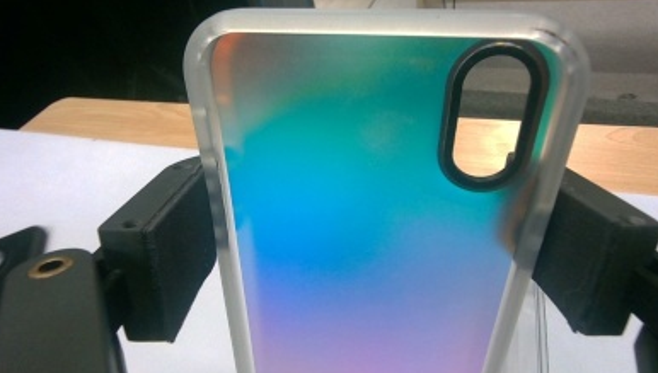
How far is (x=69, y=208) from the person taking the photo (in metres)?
0.374

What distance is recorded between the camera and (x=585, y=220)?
71mm

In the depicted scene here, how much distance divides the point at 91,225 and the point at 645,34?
2.166 m

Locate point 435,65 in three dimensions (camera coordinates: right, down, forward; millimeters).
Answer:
(19, -22, 66)

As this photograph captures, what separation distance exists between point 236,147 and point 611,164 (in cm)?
35.7

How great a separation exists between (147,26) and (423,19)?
5.027ft

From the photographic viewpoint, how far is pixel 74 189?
393mm

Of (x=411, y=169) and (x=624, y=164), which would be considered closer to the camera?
(x=411, y=169)

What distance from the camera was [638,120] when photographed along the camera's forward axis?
1.286 m

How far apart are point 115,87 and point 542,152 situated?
1646 mm

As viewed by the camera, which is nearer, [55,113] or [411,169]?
[411,169]

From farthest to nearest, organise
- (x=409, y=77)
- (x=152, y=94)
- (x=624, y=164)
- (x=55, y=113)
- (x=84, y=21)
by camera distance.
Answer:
(x=152, y=94), (x=84, y=21), (x=55, y=113), (x=624, y=164), (x=409, y=77)

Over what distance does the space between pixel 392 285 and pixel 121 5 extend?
154.3cm

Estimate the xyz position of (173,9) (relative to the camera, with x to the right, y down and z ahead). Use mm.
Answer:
(-537, -612, 1272)

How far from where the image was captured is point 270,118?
0.072m

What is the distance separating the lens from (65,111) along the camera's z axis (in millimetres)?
562

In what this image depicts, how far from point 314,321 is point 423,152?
0.051 meters

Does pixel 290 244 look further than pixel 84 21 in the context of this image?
No

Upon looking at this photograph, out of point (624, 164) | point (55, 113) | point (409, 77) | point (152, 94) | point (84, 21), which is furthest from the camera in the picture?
point (152, 94)

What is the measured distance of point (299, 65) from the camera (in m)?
0.067

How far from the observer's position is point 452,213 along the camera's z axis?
79mm

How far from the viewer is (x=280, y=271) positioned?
89 mm

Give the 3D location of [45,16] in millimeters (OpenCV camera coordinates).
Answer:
(-897, -540, 1171)
